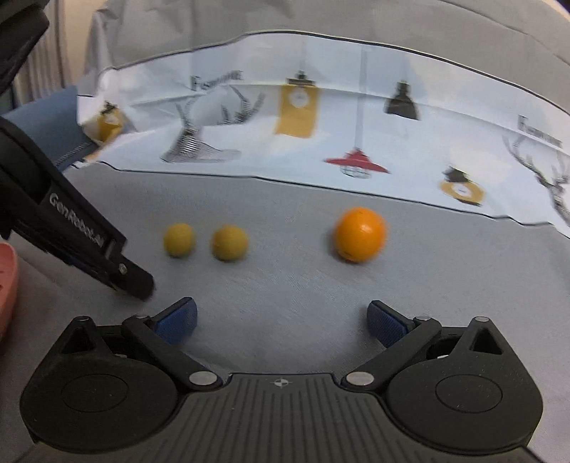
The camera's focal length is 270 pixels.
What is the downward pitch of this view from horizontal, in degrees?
39
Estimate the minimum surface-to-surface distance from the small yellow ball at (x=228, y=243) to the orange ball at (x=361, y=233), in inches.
2.5
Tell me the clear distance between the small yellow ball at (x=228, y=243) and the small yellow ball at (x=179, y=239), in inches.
0.8
